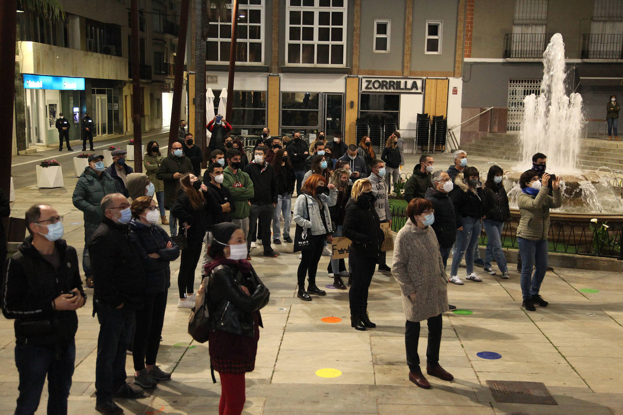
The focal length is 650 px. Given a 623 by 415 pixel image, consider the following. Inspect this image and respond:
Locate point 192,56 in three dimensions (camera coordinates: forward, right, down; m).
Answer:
(33.81, -6.16, -7.83)

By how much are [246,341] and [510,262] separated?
784 centimetres

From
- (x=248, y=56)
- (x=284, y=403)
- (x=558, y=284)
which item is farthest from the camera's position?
(x=248, y=56)

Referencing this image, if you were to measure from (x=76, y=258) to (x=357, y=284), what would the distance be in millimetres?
3561

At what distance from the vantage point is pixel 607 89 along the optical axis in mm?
34562

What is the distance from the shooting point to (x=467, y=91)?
3425cm

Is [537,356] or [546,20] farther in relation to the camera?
[546,20]

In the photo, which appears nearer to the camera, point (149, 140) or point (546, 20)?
point (546, 20)

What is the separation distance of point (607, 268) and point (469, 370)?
18.4 ft

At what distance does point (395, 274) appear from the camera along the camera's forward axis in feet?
20.4

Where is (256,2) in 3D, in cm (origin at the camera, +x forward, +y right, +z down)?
(3328, -278, -1048)

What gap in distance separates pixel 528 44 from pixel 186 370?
32.1 metres

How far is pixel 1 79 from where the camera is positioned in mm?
9016

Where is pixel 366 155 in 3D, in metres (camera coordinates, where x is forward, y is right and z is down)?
(15.99, 1.34, -1.27)

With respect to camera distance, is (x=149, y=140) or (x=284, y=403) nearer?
(x=284, y=403)

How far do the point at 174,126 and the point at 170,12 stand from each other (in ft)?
142

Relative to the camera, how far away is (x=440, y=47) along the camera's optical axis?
33.8 meters

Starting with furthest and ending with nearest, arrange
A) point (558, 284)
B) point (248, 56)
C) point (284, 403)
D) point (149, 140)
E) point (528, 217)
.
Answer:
point (149, 140), point (248, 56), point (558, 284), point (528, 217), point (284, 403)

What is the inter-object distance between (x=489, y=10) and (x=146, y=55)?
29.5 meters

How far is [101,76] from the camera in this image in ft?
134

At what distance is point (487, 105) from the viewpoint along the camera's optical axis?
34.3 meters

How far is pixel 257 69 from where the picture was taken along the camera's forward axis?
1323 inches

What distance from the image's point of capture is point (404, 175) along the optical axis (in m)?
23.4
